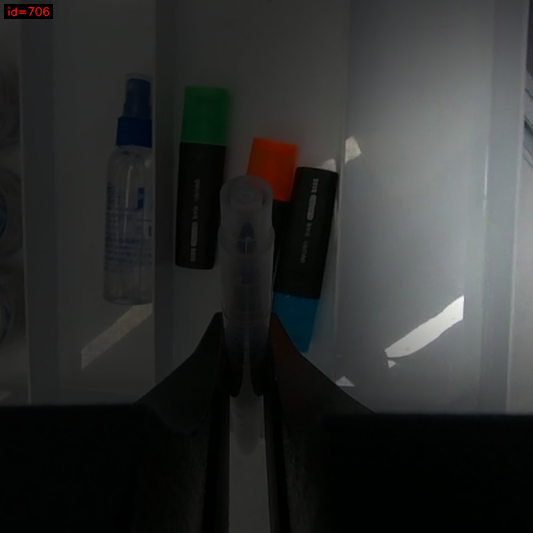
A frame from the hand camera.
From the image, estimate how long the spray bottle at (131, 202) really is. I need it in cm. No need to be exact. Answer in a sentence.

The longest side of the spray bottle at (131, 202) is approximately 13 centimeters.

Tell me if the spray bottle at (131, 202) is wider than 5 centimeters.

no

